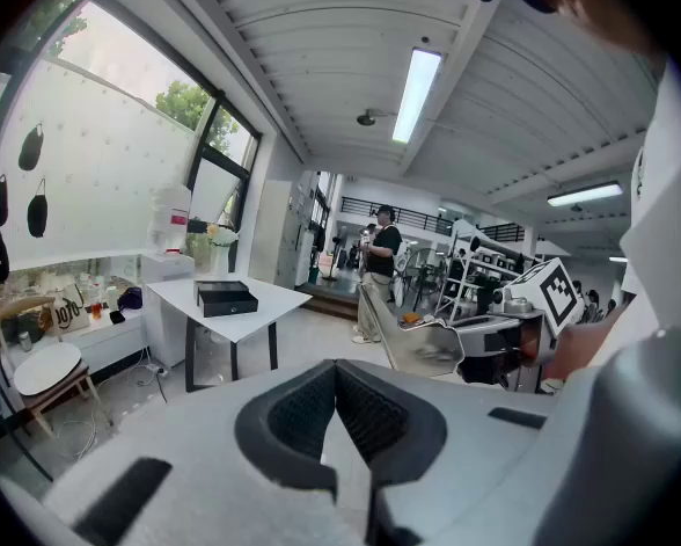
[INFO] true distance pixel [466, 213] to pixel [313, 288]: 4.51 m
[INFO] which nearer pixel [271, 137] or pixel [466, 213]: pixel [271, 137]
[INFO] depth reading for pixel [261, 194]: 2.17 m
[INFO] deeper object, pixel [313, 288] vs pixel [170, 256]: pixel [313, 288]
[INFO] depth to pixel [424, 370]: 0.16 m
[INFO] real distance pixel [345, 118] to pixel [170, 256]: 2.63 m
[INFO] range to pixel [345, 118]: 1.98 m
